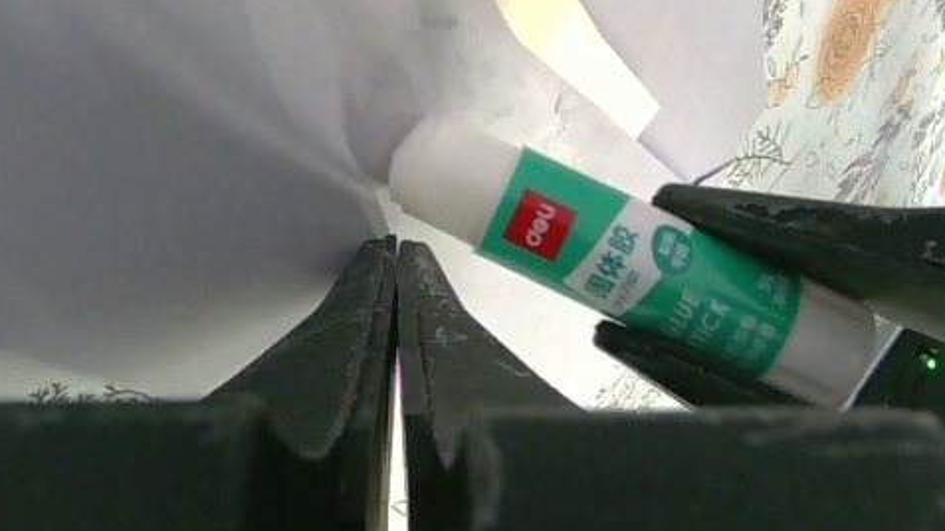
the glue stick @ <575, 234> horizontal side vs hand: Right.
